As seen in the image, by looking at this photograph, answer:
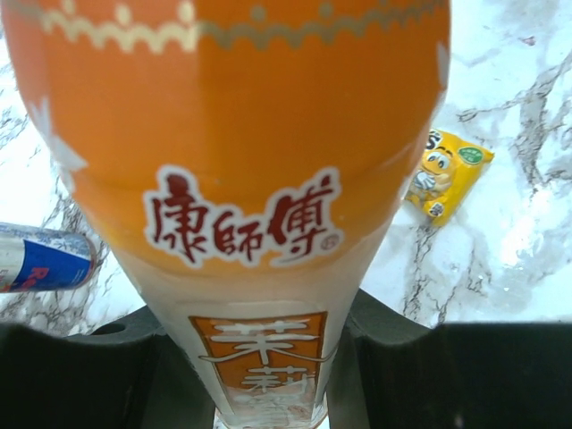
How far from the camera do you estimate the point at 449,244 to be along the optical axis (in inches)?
9.48

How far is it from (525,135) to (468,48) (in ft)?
0.256

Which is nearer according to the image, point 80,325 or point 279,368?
point 279,368

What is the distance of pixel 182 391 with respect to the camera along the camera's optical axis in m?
0.080

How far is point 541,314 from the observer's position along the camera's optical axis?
220 mm

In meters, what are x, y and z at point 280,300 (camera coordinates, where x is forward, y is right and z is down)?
(0.060, -0.001, 0.014)

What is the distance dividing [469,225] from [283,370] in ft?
0.668

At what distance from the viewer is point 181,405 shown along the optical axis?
80mm

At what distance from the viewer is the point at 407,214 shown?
0.251 m

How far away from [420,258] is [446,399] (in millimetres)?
222

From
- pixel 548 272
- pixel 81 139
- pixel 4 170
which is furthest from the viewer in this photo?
pixel 4 170

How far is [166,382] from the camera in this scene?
71mm

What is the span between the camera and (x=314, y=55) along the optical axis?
0.125ft

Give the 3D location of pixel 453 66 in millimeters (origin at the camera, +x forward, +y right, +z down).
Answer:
(260, 124, -114)

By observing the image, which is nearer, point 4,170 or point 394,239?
point 394,239

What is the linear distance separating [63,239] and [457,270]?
12.12 inches

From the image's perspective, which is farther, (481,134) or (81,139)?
(481,134)

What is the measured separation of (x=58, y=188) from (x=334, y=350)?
0.357 m

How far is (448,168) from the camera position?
22.6 centimetres

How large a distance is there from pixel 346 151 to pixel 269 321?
0.036 metres

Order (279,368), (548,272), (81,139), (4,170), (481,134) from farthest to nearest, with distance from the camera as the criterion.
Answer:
(4,170), (481,134), (548,272), (279,368), (81,139)

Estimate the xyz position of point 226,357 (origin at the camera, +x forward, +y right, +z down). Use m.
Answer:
(0.075, -0.013, 0.030)

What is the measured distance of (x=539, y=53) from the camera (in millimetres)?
246
